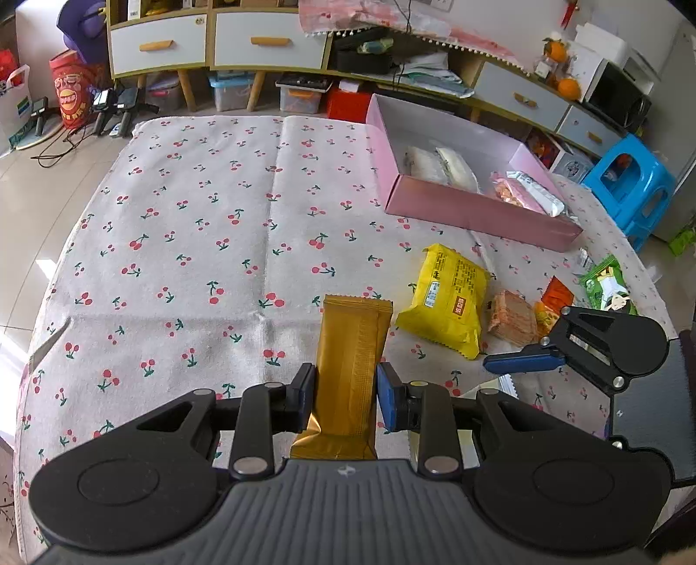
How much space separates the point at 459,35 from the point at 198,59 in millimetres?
887

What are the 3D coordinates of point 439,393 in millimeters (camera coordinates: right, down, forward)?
(29, 31, 95)

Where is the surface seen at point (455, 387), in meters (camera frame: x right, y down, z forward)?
(0.076, 0.064, 0.209)

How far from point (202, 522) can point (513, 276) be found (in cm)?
31.9

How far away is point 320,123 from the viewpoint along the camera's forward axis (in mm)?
377

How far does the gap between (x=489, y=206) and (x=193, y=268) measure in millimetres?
267

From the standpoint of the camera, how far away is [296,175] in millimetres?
305

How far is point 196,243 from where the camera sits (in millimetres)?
237

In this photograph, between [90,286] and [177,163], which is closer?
[90,286]

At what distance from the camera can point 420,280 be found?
239 mm

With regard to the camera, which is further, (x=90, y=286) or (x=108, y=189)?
(x=108, y=189)

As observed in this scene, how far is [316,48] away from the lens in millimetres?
811

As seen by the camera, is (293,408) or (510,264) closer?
(293,408)

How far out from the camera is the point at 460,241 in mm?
294

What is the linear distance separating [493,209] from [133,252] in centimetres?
32.7

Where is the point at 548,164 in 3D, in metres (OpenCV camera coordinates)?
(0.976, -0.632, 1.240)

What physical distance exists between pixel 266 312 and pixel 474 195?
20.9cm

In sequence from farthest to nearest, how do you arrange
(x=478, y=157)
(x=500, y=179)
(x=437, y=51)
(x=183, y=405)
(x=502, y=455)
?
(x=437, y=51)
(x=478, y=157)
(x=500, y=179)
(x=183, y=405)
(x=502, y=455)

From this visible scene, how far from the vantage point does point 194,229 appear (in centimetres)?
24.4

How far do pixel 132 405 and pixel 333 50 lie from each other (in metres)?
1.100

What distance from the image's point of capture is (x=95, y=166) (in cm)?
73.2

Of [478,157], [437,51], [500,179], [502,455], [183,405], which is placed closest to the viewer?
[502,455]

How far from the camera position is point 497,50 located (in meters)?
0.830
